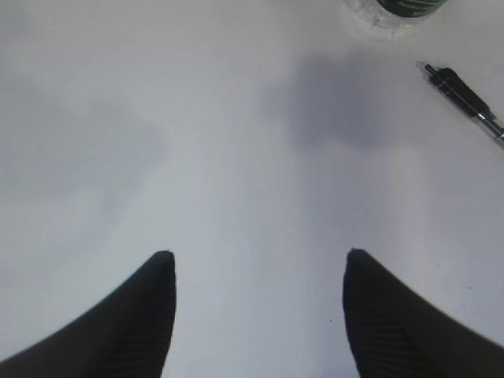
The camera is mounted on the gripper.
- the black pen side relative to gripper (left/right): Right.
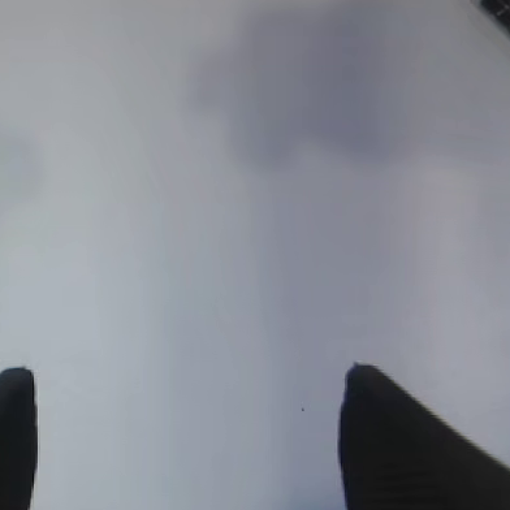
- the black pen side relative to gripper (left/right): Right.
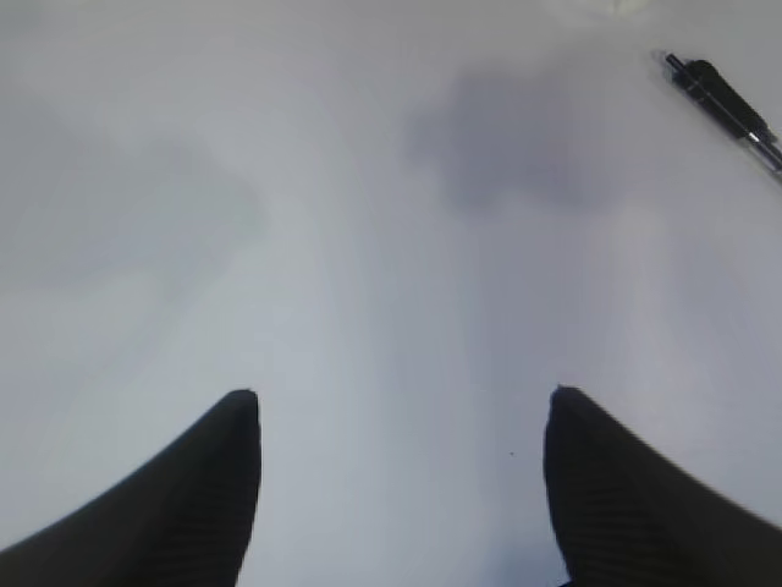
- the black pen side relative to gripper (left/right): Right.
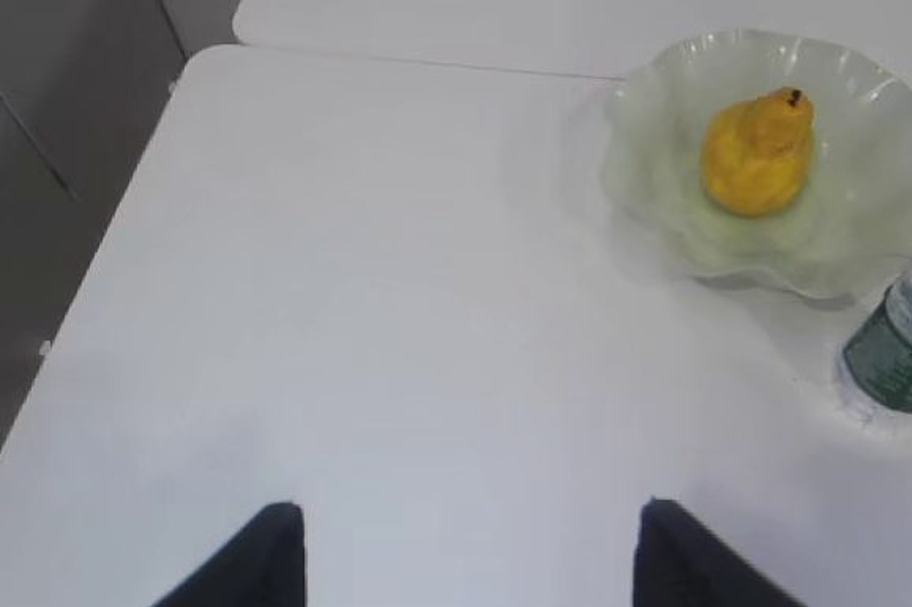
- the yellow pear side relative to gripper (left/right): Right.
